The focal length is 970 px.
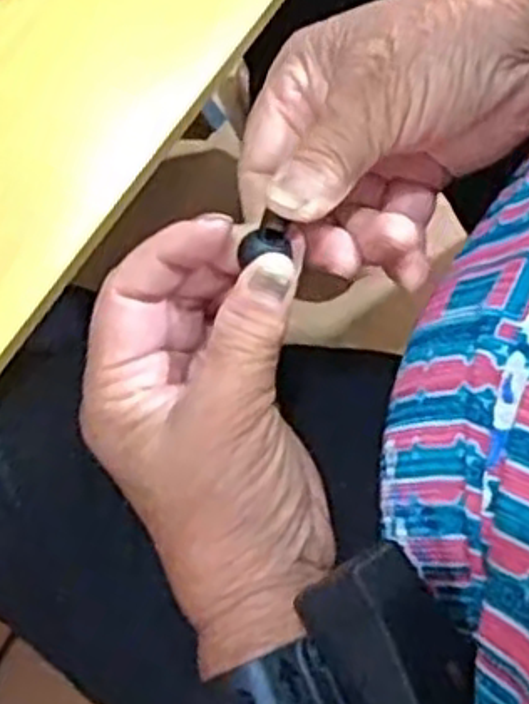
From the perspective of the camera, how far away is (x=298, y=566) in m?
0.310

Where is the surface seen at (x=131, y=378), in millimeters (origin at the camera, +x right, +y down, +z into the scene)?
(-44, 8, 322)

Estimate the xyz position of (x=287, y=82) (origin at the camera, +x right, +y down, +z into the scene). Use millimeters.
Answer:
(8, -93, 327)

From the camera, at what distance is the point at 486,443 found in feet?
0.853

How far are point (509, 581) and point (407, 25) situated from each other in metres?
0.177

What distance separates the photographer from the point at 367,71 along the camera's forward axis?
0.309m

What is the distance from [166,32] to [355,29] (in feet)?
0.297

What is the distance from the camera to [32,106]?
1.191 feet

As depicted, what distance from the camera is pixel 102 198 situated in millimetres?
369

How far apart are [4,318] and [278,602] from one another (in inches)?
5.75

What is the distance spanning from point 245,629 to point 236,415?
0.063 metres

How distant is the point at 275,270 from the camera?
307 mm

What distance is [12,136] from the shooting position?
1.189 ft

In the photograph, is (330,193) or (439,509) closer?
(439,509)

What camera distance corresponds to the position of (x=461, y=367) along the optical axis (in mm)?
282

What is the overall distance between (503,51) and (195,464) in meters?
0.163

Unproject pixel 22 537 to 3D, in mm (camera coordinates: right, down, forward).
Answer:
(-90, 68, 365)

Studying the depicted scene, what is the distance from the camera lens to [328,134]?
0.312 m

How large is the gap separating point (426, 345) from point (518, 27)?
0.106 m
